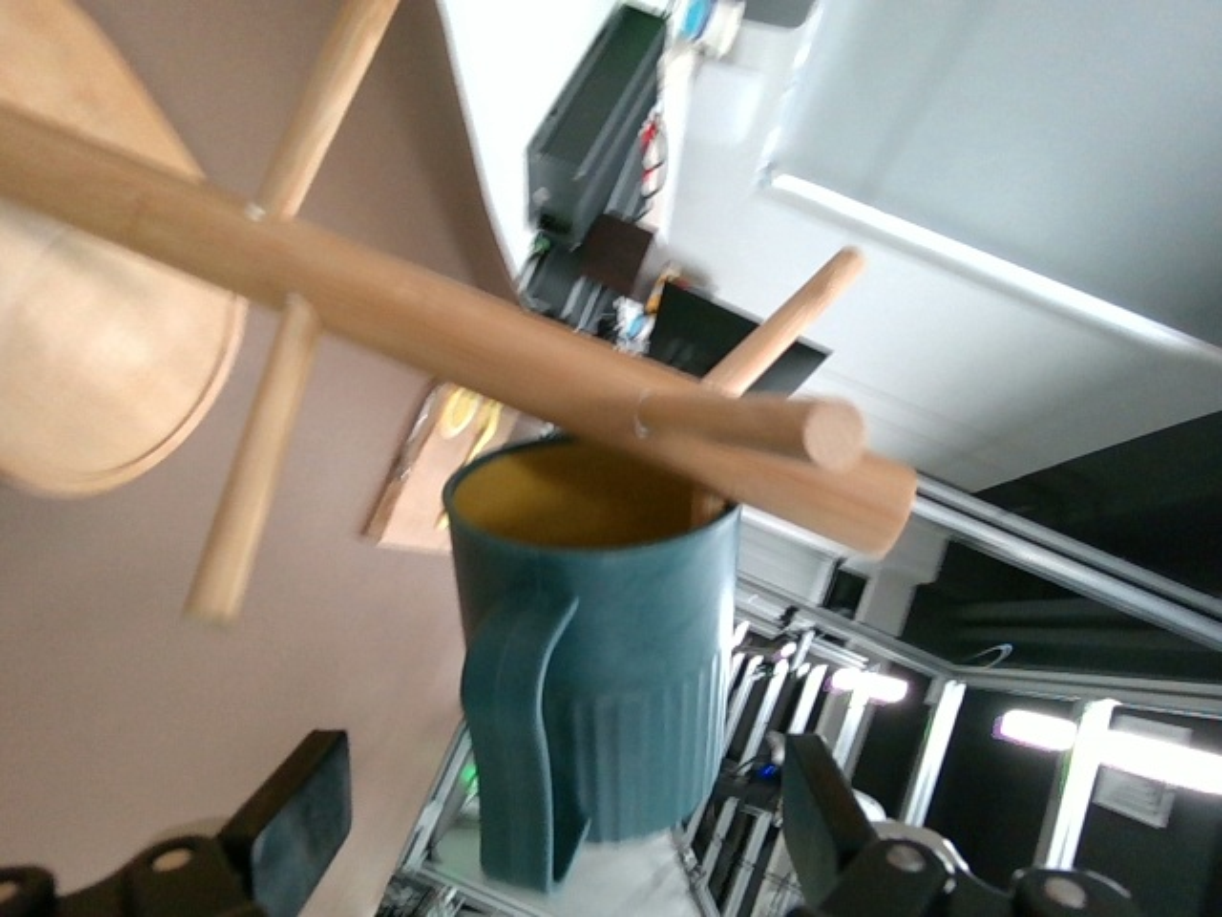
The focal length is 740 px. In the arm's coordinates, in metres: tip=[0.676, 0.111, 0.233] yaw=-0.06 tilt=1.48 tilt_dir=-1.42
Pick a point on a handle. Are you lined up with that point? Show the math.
Handle: at (527, 851)
Going straight down, the gripper lands at: (522, 725)
Gap right in the image ≈ -0.027 m
Gap up in the image ≈ -0.009 m
Image right, in the arm's axes = (cos(yaw), sin(yaw)) = (cos(-0.06), sin(-0.06)) = (0.998, -0.060)
Image up, in the arm's axes = (-sin(yaw), cos(yaw)) = (0.060, 0.998)
Move = gap right * image right + gap up * image up = -0.027 * (0.998, -0.060) + (-0.009) * (0.060, 0.998) = (-0.027, -0.007) m
Target = tip + move = (0.676, 0.111) + (-0.027, -0.007) = (0.649, 0.104) m
Distance to move = sqrt((-0.027)^2 + (-0.007)^2) = 0.028 m
Lined up (within 0.02 m)? 0.028 >= 0.02, so no
